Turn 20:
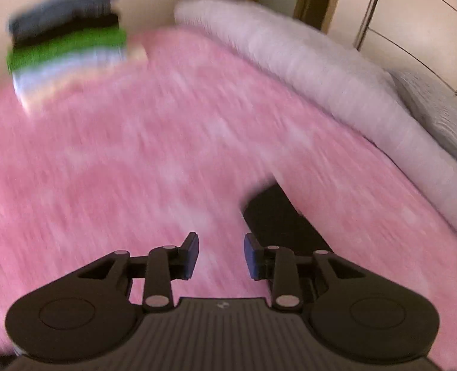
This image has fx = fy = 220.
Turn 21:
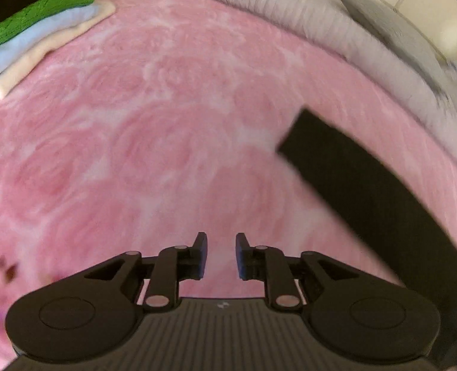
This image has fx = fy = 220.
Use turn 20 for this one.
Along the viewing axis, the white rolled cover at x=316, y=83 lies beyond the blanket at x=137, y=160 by 144 millimetres.
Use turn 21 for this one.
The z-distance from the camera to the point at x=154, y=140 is 226 millimetres.
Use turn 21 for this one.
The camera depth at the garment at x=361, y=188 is 272 millimetres.
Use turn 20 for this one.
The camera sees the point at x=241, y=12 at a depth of 515 millimetres.
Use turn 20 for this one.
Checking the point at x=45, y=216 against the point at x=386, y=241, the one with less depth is the point at x=45, y=216.
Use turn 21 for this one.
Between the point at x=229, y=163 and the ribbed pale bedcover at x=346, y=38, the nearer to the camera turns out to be the point at x=229, y=163.
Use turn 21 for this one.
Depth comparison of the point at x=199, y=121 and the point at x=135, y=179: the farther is the point at x=199, y=121.
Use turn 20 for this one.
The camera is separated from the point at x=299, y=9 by 1817 millimetres.
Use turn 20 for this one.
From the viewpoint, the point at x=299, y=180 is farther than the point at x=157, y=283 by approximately 234 millimetres.
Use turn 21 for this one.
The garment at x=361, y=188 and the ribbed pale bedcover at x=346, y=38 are 397 millimetres apart.
